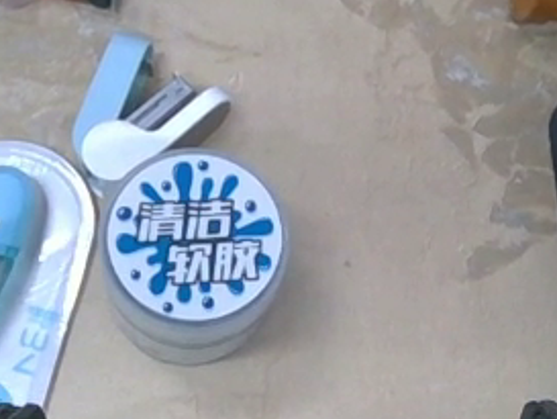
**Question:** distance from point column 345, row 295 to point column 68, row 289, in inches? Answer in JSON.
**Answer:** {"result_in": 4.5}

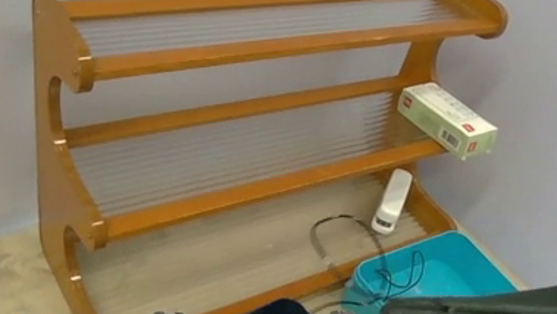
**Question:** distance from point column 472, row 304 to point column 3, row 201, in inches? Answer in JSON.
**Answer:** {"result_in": 22.5}

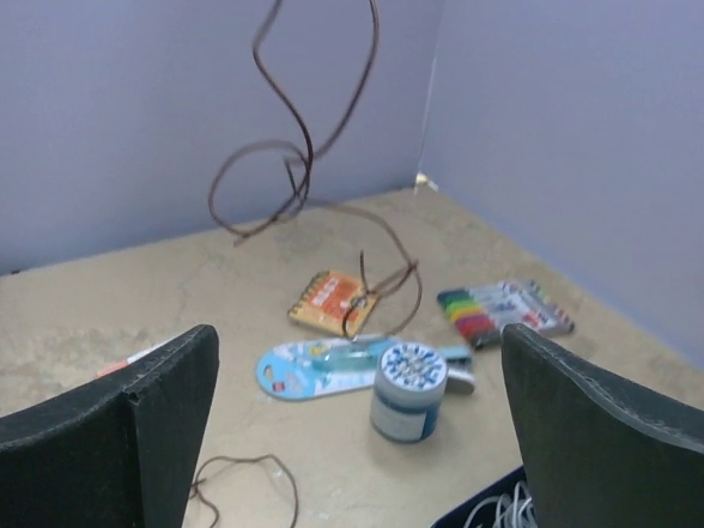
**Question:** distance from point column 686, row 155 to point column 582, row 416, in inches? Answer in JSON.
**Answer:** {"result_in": 22.7}

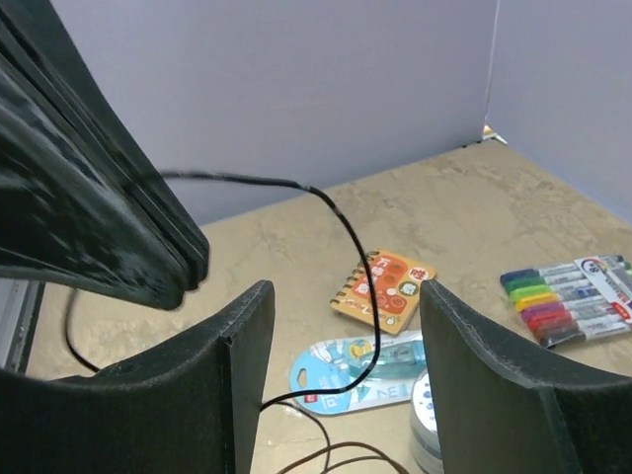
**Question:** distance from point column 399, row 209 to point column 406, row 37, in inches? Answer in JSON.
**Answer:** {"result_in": 10.0}

